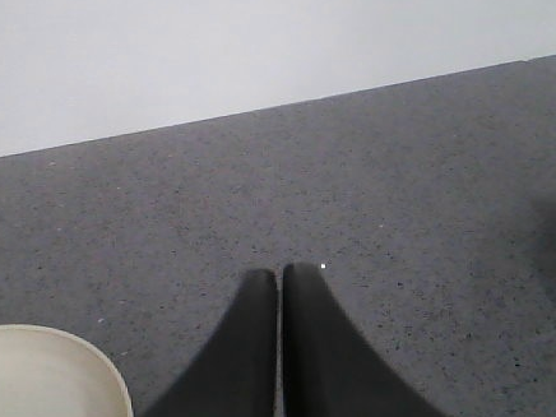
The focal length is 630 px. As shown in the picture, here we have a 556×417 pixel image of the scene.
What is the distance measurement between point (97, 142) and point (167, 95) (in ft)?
0.286

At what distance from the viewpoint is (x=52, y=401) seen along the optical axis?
0.375m

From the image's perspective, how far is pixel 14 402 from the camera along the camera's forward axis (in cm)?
37.8

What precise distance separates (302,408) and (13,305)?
0.419 m

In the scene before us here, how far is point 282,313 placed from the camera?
0.103m

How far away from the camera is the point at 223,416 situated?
0.235ft

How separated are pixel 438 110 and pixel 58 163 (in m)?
0.392

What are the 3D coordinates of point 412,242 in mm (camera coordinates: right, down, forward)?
(103, 26, 492)

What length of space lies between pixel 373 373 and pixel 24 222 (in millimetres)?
500

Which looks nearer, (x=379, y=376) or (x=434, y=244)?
(x=379, y=376)

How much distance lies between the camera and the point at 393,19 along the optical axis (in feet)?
2.265

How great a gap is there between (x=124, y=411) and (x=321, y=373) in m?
0.304

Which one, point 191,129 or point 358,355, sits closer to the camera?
point 358,355

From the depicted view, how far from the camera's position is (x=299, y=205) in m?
0.537

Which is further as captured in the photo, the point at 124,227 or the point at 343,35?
the point at 343,35

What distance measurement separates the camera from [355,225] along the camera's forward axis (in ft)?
1.685

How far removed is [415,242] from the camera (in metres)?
0.492

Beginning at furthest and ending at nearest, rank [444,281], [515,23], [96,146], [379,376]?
[515,23] > [96,146] > [444,281] > [379,376]

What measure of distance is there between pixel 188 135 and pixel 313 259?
9.07 inches

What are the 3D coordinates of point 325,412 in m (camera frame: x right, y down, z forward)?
(0.005, 0.022, 0.073)

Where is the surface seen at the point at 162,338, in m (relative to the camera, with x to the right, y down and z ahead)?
(-0.074, 0.083, 0.421)

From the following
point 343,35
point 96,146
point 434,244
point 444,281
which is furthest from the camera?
point 343,35

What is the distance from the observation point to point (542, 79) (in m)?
0.725
